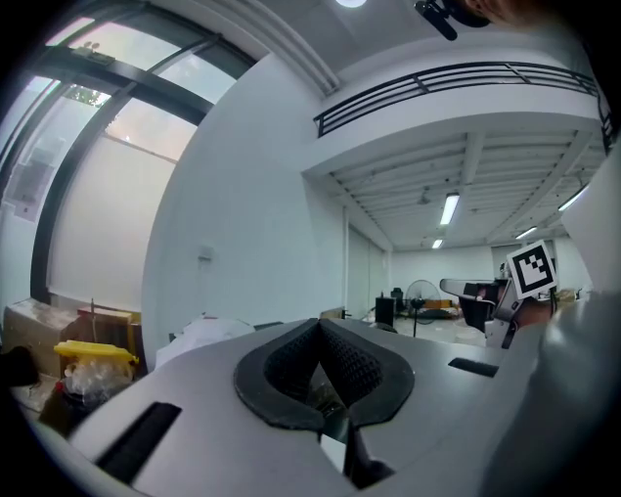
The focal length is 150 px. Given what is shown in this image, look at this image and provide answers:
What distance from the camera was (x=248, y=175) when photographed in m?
1.198

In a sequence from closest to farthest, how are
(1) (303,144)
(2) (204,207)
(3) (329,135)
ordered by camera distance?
(2) (204,207), (3) (329,135), (1) (303,144)

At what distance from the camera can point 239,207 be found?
1132 millimetres

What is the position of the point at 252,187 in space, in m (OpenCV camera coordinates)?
(-0.522, -0.550, 1.230)

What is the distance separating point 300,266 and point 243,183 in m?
1.034

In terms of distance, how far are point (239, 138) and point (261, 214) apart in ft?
2.505

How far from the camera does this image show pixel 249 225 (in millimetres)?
1208

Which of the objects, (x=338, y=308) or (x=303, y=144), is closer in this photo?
(x=303, y=144)

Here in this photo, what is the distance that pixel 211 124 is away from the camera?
2.915 feet

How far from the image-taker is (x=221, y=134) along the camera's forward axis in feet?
3.181

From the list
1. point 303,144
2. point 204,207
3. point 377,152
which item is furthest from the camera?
point 303,144

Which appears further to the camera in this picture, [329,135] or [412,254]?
[412,254]

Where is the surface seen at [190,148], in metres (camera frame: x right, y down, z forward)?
(-0.900, -0.738, 0.792)

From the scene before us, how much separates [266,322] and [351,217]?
8.348 feet

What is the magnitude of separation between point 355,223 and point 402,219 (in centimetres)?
134.9

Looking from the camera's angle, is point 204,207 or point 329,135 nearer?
point 204,207

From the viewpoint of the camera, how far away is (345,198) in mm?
2517

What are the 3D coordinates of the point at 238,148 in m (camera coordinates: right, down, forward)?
(-0.656, -0.898, 1.102)

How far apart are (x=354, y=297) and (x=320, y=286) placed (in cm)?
161.5

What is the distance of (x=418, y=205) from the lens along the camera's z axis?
105.71 inches

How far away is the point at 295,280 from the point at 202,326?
3.786 ft

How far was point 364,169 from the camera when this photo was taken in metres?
1.936

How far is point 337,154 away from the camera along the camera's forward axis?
143.5cm
